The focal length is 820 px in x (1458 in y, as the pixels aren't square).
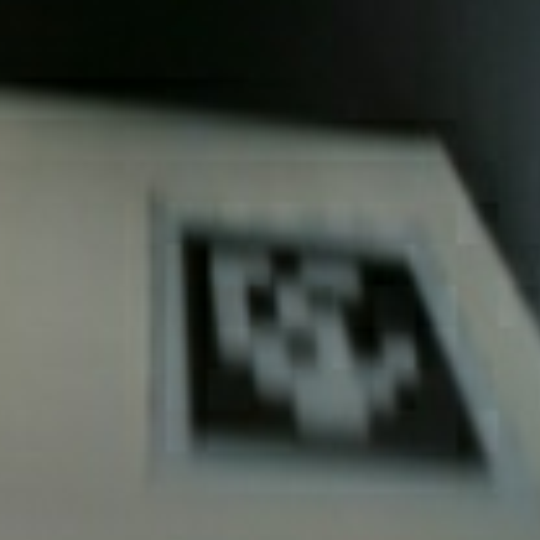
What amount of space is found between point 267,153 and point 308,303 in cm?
1.9

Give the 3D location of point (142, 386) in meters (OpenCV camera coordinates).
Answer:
(-0.009, 0.005, 0.060)

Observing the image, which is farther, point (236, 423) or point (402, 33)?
point (402, 33)

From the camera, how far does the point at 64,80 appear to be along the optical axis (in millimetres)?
88

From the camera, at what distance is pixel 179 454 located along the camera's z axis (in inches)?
2.24

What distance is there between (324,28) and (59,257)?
0.035 metres

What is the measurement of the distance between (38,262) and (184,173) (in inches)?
0.73

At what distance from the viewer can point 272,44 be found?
0.090 m

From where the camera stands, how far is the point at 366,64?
0.303ft

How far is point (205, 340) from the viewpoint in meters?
0.065

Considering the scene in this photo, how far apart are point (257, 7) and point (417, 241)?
23mm

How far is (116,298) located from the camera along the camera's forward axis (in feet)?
0.219

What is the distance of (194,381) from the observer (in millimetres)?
62

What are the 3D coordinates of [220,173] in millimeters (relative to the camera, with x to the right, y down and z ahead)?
(-5, -5, 83)

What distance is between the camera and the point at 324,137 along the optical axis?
9.2 centimetres

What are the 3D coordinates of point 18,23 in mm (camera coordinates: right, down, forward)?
(-27, -15, 86)

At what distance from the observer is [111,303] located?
6.6cm

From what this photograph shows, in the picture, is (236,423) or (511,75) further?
(511,75)

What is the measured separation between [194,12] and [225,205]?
1.6cm

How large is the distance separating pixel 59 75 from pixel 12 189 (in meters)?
0.016
